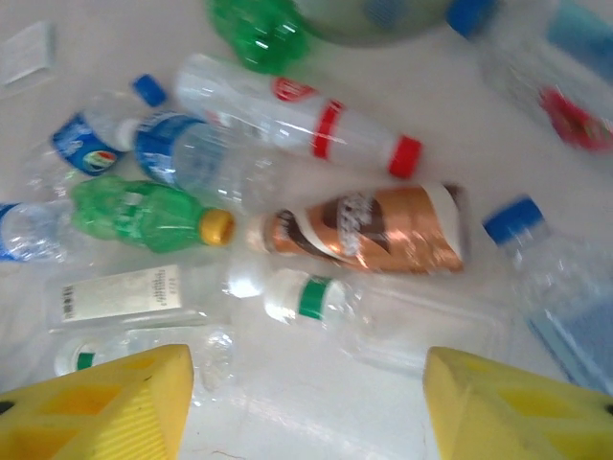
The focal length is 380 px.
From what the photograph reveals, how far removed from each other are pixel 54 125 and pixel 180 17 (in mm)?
202

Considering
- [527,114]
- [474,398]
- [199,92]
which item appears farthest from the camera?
[199,92]

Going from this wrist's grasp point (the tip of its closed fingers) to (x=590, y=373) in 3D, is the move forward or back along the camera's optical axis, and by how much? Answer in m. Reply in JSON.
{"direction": "forward", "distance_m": 0.098}

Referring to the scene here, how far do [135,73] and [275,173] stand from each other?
0.759ft

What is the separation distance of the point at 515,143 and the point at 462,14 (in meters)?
0.098

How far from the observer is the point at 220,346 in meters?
0.308

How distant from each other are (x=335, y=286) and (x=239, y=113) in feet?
0.502

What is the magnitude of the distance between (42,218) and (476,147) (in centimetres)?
39.7

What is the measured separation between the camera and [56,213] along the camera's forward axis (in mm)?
365

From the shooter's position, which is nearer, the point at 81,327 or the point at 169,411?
the point at 169,411

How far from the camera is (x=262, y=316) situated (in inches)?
12.48

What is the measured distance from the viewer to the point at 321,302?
258 millimetres

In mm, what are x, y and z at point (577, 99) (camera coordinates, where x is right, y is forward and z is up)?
(161, 220, 77)

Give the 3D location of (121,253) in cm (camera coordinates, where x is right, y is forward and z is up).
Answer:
(-18.7, 38.1, -2.4)

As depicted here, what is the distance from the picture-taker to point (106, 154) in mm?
368

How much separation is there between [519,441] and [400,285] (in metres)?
0.229

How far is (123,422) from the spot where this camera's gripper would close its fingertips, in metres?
0.045

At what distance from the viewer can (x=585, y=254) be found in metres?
0.243

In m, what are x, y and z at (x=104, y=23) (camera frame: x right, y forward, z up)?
(-0.238, 0.444, 0.246)

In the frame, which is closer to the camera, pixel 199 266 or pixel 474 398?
pixel 474 398

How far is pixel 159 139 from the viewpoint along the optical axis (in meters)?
0.302

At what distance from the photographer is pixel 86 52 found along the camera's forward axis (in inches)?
17.65

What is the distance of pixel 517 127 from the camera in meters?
0.268

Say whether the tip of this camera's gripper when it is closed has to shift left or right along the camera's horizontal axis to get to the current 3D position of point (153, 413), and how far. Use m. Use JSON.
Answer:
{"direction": "left", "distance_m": 0.030}

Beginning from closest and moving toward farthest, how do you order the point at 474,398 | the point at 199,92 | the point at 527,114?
the point at 474,398, the point at 527,114, the point at 199,92

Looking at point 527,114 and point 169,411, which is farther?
point 527,114

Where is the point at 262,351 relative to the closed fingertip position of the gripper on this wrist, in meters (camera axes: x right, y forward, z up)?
(-0.036, 0.219, -0.067)
